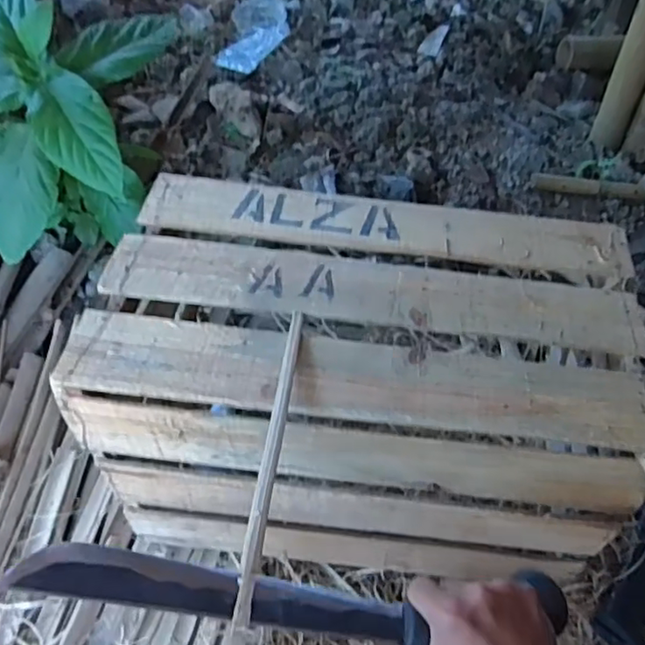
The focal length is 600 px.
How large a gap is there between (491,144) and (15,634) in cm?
139.3

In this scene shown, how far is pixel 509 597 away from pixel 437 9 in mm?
1972

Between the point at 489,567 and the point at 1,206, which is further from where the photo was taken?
the point at 1,206

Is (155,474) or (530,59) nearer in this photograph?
(155,474)

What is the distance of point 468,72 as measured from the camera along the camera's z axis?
1.758 metres

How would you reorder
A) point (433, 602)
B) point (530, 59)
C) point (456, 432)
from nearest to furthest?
point (433, 602) < point (456, 432) < point (530, 59)

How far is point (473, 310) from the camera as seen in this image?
642mm

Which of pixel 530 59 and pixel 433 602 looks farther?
pixel 530 59

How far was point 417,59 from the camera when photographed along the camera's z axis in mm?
1792

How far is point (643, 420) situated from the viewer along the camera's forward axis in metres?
0.542

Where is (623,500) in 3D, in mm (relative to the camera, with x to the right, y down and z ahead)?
(296, 175, 560)

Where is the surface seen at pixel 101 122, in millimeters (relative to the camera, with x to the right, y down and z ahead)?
(-324, -289, 947)

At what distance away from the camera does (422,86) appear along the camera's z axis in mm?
1702

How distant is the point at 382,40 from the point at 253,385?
155.9cm

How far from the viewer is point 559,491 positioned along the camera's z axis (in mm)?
583

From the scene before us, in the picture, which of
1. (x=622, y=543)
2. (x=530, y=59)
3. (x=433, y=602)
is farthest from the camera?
(x=530, y=59)

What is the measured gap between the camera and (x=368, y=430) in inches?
21.86

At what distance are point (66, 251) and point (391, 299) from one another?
2.596 feet

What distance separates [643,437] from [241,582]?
1.242ft

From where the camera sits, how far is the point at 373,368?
0.591 meters

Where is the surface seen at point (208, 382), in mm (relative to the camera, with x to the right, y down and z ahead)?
(-108, 60, 578)

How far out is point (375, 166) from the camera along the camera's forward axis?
1.477 meters

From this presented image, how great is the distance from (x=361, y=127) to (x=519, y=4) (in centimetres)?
86.1
